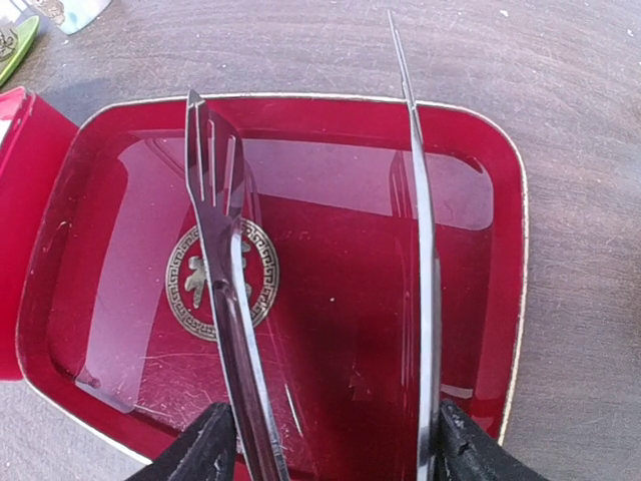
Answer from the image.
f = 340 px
<question>How far from the camera would you say the spot at (462, 451) is?</question>
<answer>Approx. 6.5 centimetres.</answer>
<question>The spot at (421, 82) and the spot at (443, 291): which of them is farther from the lens?</question>
<answer>The spot at (421, 82).</answer>
<question>Give the depth of the spot at (322, 186) relative to the camera.</question>
<answer>Approx. 14.6 centimetres.</answer>
<question>What's the z-distance of the spot at (304, 386) from the camera?</question>
<answer>Approx. 12.3 centimetres.</answer>
